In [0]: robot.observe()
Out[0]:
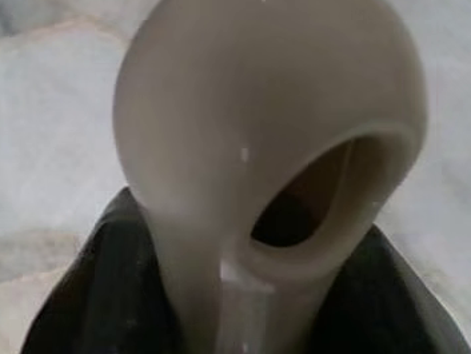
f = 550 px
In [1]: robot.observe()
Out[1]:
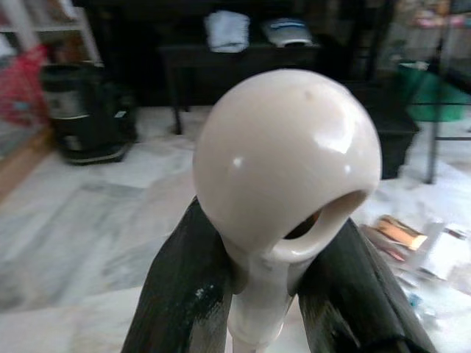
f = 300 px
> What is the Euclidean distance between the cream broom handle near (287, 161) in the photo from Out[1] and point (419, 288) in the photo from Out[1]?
100.6 centimetres
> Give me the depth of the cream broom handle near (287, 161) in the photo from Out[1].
5.8 centimetres
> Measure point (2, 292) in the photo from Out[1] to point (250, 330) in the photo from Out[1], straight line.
108.3 centimetres
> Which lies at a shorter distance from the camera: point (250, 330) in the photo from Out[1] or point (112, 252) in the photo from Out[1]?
point (250, 330) in the photo from Out[1]
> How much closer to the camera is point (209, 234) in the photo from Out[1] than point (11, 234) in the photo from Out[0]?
58.8 centimetres
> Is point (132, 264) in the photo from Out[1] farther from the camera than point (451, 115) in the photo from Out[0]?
yes
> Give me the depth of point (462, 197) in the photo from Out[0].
67.0 centimetres
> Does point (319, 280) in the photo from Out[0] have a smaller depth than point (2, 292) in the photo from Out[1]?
yes
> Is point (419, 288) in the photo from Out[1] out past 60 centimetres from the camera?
yes
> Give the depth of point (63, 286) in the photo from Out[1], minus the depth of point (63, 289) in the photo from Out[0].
81.8 centimetres
